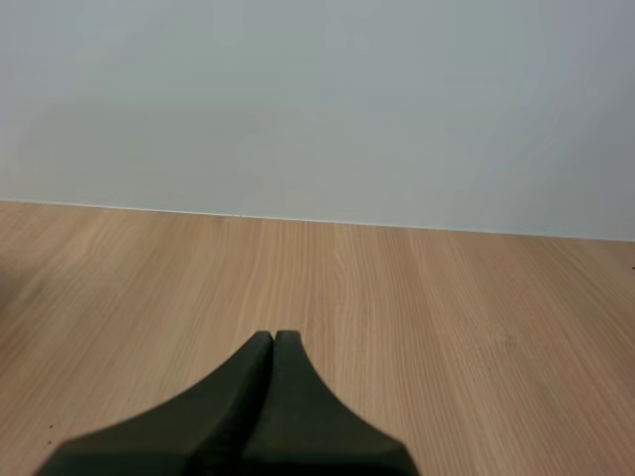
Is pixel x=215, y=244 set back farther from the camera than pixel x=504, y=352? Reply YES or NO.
YES

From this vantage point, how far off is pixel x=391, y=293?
~35.0 cm

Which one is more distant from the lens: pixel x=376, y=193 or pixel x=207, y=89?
pixel x=376, y=193

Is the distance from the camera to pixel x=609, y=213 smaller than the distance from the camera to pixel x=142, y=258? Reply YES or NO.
NO

